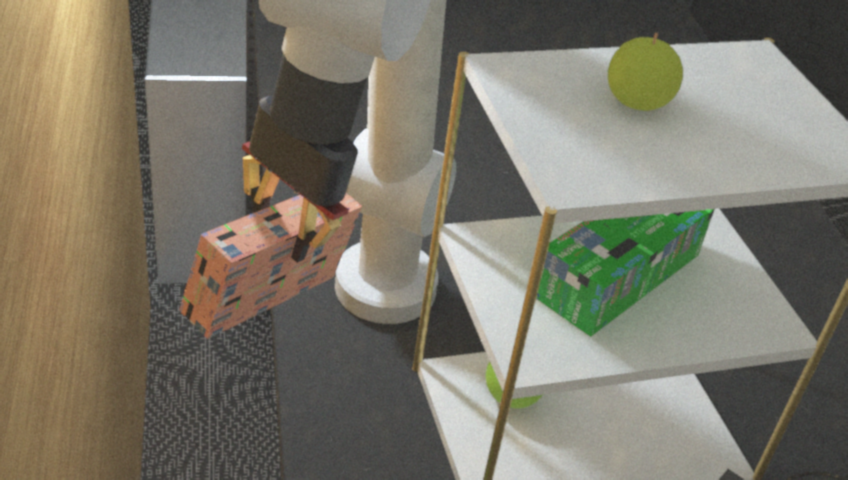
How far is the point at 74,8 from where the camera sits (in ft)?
4.016

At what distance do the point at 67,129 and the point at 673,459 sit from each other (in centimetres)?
75.2

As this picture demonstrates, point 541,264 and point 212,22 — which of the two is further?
point 212,22

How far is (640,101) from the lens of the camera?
95.3 centimetres

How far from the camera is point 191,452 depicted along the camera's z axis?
2.153 metres

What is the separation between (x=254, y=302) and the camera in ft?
3.295

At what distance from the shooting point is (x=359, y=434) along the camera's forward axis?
121.3cm

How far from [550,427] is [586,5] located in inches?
42.30

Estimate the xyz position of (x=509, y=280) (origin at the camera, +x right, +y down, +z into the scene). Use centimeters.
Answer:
(8.6, 4.1, 110.0)

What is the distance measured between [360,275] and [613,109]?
0.484m

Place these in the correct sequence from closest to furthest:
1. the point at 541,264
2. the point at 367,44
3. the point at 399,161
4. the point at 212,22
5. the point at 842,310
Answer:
the point at 367,44
the point at 541,264
the point at 842,310
the point at 399,161
the point at 212,22

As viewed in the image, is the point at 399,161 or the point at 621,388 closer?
the point at 399,161

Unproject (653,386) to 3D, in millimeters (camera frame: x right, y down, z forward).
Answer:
(273, 175, 1298)

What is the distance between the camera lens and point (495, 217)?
5.046 feet

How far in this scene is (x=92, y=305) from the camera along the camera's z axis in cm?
135.5

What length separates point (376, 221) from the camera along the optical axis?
4.218 feet

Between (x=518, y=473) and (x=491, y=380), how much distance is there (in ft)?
0.354
